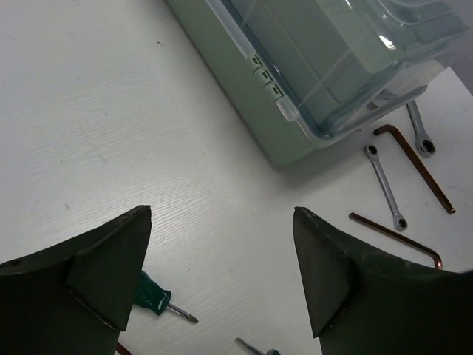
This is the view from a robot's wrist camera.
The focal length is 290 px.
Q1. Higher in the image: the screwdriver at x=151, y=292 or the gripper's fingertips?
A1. The gripper's fingertips are higher in the image.

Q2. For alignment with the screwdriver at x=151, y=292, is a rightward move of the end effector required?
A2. no

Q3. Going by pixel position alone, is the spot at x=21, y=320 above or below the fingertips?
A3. The spot at x=21, y=320 appears below the fingertips in the image.

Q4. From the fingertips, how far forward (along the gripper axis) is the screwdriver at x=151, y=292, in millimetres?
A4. Measured along the approach axis, the fingertips are short of the screwdriver at x=151, y=292 by 9 millimetres.

